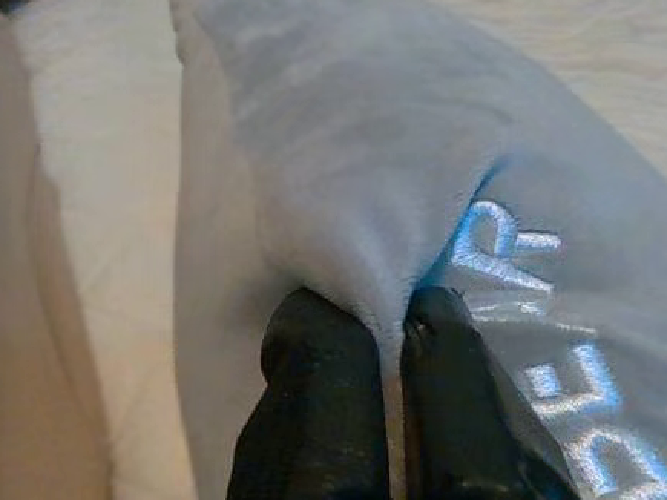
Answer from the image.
Looking at this photo, what's the depth of the pillow near [445, 204]?
1. 0.929 m
2. 0.453 m
3. 0.221 m
4. 0.108 m
4
From this vantage point, how far off is point [31, 499]?
1. 0.264 m
2. 0.154 m
3. 0.090 m
4. 0.451 m
1
I'm trying to figure out if point [112, 419] or point [77, 120] is closer to the camera. Which?
1. point [77, 120]
2. point [112, 419]
2
I want to know how far point [644, 82] is from the camera.
1. 0.359 m
2. 0.567 m
2
Does point [407, 240] appear closer to the camera than point [215, 78] in this picture?
1. Yes
2. No
1
Quick sanity check: point [284, 59] more than 0.45 m out from the camera?
1. No
2. Yes
1
